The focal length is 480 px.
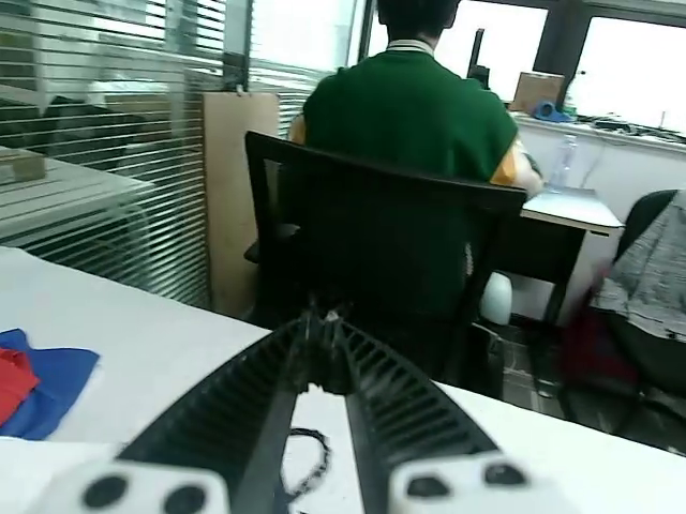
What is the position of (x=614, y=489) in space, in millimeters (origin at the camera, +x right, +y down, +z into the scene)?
(273, 243, 505)

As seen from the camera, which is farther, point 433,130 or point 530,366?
point 530,366

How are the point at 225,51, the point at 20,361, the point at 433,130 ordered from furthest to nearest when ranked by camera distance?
1. the point at 225,51
2. the point at 433,130
3. the point at 20,361

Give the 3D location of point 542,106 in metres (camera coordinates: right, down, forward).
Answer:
(0.777, -0.618, 1.984)

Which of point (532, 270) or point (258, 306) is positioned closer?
point (258, 306)

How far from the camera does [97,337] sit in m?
0.607

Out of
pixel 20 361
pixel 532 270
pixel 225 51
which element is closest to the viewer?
pixel 20 361

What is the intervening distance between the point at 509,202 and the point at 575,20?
1.675 meters

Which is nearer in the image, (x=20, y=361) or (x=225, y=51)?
(x=20, y=361)

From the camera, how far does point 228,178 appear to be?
128.1cm

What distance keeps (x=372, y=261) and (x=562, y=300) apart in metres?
1.465

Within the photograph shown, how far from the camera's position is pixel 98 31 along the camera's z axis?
909 mm

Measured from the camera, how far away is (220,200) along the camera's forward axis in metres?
1.270

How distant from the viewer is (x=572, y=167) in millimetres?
2064

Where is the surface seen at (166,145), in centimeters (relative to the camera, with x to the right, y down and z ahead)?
(-43.0, -25.9, 111.7)

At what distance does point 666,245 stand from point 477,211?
110.6cm

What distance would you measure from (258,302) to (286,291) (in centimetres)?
8.5

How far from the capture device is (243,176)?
133.9 cm

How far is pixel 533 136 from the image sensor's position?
2041 millimetres

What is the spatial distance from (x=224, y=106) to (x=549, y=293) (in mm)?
1650

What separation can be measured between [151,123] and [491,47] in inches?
63.76

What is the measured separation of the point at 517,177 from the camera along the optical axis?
924 millimetres

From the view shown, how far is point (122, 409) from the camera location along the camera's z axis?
1.647 feet
